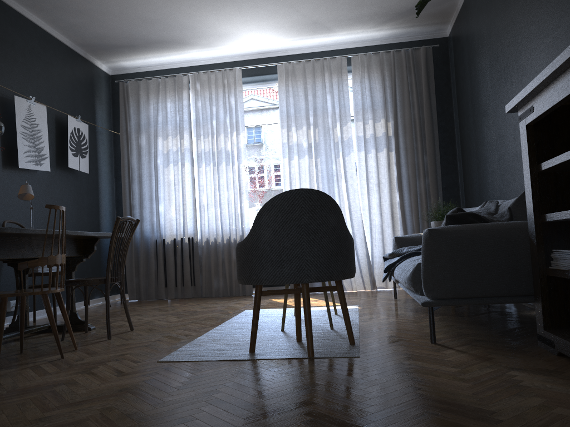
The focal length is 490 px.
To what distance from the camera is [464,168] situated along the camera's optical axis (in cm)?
550

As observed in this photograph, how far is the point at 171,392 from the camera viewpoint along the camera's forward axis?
1.89m

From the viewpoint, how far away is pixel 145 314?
14.8 ft

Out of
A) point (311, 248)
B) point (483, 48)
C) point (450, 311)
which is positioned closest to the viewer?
point (311, 248)

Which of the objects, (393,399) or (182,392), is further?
(182,392)

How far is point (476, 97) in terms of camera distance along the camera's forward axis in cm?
480

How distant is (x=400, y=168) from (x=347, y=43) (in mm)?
1710

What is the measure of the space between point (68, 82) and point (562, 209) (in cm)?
513

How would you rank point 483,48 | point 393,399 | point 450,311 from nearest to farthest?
point 393,399, point 450,311, point 483,48

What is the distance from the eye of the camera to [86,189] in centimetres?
573

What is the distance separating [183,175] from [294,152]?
139cm

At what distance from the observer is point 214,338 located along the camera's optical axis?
303 centimetres

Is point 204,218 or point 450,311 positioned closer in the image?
point 450,311

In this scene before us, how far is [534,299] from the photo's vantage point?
234 cm

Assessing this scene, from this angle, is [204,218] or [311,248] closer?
[311,248]

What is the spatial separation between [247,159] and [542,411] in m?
5.27

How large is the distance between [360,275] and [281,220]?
345 cm

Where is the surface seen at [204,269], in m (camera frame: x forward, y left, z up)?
(5.96, 0.97, -0.58)

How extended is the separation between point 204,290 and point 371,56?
11.2 feet

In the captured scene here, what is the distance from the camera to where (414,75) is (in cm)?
571

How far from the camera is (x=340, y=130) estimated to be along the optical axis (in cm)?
579

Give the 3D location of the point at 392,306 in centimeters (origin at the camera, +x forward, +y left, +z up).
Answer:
(413, -90, -71)

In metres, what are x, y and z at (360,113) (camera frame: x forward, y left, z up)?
(5.81, -0.90, 1.28)
